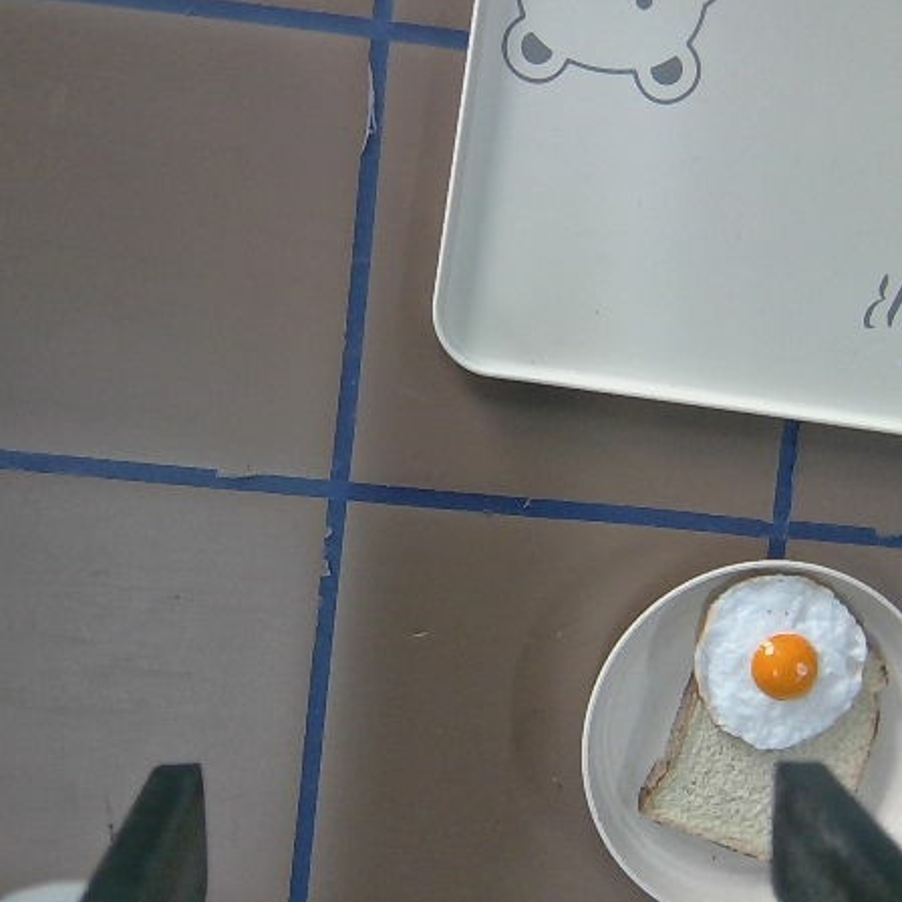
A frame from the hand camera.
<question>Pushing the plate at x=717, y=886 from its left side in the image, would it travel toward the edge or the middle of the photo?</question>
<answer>The edge.</answer>
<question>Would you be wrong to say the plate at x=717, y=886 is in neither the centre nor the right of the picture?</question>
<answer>Yes.</answer>
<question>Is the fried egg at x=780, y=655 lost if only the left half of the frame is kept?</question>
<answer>Yes.</answer>
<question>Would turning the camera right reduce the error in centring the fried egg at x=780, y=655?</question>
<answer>Yes.</answer>
